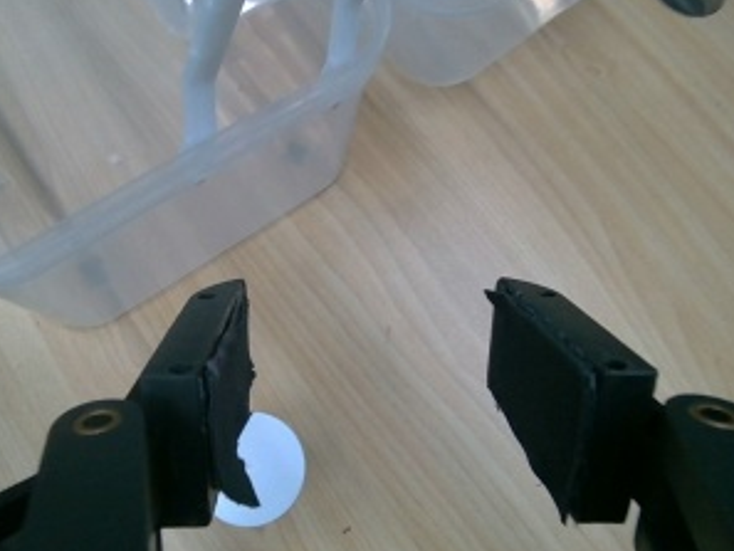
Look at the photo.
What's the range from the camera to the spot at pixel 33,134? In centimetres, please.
roughly 26.7 centimetres
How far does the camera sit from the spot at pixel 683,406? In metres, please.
roughly 0.070 metres
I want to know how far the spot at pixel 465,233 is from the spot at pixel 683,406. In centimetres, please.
roughly 22.2 centimetres
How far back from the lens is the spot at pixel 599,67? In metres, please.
roughly 0.331 metres
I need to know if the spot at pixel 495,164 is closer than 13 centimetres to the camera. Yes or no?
no
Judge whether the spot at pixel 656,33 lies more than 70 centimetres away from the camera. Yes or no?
no
